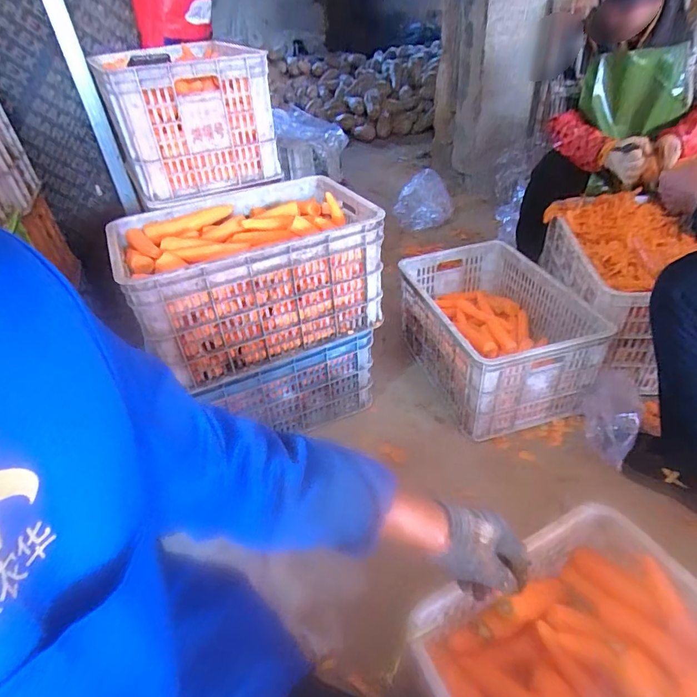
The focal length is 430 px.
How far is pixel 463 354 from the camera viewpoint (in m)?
1.024

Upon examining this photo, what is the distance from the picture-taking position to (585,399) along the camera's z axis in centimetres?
110.4

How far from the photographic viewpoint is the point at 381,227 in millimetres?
899

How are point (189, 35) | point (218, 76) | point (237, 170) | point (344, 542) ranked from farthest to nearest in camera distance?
point (189, 35), point (237, 170), point (218, 76), point (344, 542)

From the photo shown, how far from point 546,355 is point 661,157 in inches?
29.25

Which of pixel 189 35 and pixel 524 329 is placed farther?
pixel 189 35

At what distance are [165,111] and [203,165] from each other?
0.441ft

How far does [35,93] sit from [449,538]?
1.794 meters

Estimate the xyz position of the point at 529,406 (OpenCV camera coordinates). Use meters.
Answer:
(0.448, 0.144, 1.076)

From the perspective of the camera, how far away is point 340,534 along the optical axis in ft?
1.431

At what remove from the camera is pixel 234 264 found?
80.5cm

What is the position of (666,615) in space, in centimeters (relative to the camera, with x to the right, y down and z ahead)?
(41.1, 34.5, 56.2)

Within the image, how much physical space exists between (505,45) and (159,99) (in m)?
1.578

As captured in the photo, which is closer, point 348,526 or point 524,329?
point 348,526

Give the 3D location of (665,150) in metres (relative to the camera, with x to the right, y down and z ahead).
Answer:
(0.868, -0.542, 1.192)

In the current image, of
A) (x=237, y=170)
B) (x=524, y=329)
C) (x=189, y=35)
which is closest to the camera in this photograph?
(x=237, y=170)

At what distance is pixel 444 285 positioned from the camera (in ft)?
4.898

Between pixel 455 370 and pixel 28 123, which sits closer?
pixel 455 370

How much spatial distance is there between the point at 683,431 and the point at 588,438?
0.678 feet

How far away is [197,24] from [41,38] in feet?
1.594

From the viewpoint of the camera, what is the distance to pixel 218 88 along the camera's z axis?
3.358 feet

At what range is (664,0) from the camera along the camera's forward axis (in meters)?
1.054

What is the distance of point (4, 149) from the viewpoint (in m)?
1.110
